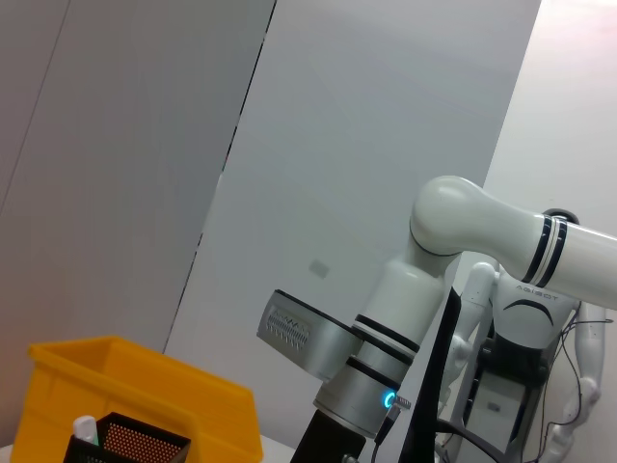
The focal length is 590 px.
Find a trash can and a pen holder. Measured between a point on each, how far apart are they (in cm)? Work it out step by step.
Trash can: at (146, 395), depth ≈ 51.9 cm
Pen holder: at (126, 447), depth ≈ 48.2 cm
Gap across the image ≈ 3.1 cm
Depth gap = 51.9 - 48.2 = 3.7 cm
Total distance = √(gap across the image² + depth gap²) = √(3.1² + 3.7²) = 4.8 cm
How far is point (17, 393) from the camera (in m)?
0.65
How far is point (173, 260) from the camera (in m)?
0.89
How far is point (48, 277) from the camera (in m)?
0.64
